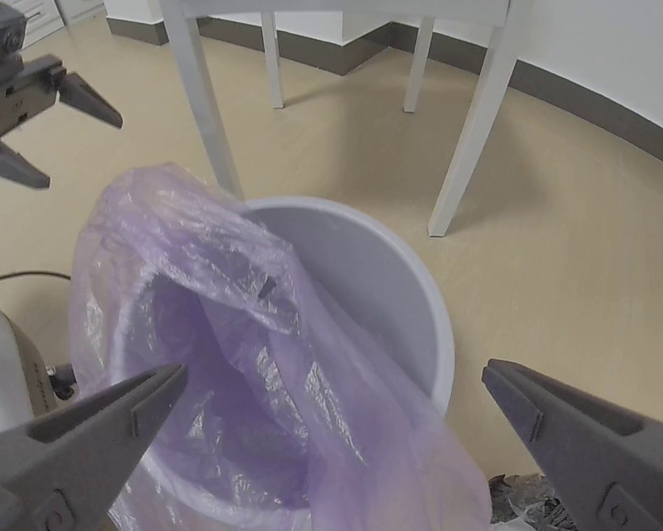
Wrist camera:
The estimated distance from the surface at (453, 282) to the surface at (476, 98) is 276 mm.
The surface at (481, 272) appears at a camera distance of 486 mm.
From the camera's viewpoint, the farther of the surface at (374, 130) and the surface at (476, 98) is the surface at (374, 130).
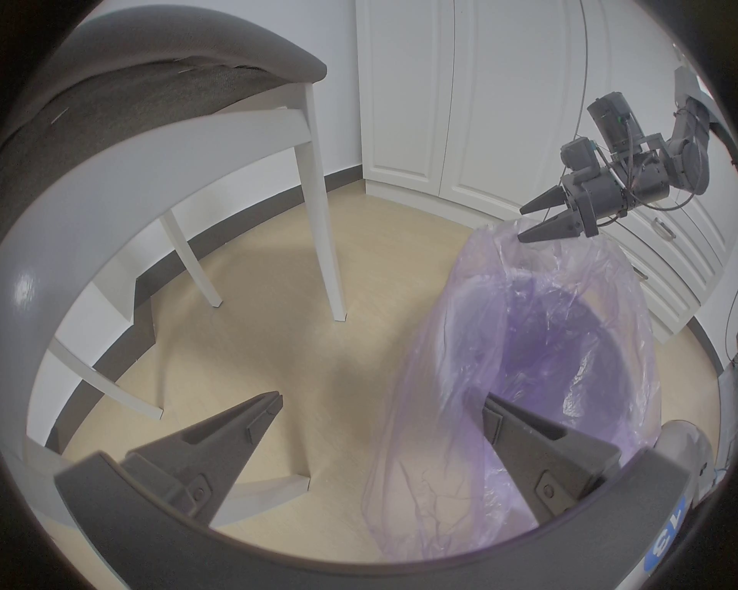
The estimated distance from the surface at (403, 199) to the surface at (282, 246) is 566 mm.
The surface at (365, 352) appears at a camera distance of 393 mm.
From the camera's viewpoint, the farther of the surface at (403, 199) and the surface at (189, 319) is the surface at (403, 199).
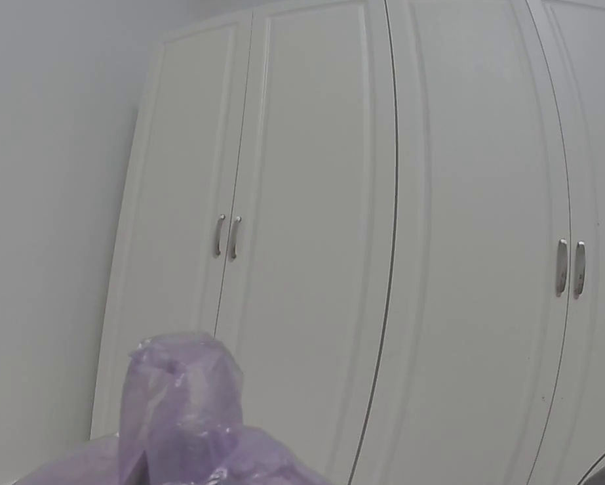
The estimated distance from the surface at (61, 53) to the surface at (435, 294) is 1307 mm.
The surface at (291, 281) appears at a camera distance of 813 mm.
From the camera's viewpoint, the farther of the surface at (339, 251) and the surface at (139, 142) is the surface at (139, 142).
